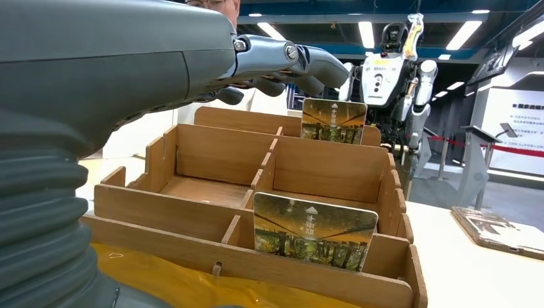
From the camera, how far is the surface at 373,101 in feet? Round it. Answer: 7 ft
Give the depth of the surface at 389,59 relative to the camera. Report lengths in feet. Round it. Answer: 7 ft
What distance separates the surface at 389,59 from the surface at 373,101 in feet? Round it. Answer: 1 ft
